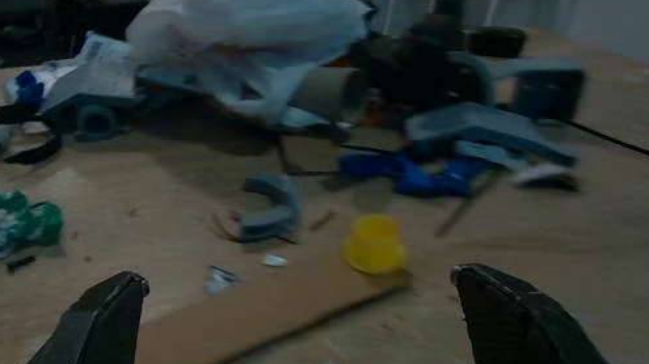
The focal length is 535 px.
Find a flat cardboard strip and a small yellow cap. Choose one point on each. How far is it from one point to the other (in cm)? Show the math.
Flat cardboard strip: pixel (259, 318), depth ~ 24.3 cm
Small yellow cap: pixel (375, 243), depth ~ 28.3 cm
Gap across the image ~ 6.9 cm
Depth gap = 28.3 - 24.3 = 4.0 cm
Straight-line distance = sqrt(gap across the image**2 + depth gap**2) = sqrt(6.9**2 + 4.0**2) = 8.0 cm
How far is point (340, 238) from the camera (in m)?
0.31
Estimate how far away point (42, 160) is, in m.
0.40
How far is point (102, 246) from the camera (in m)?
0.29
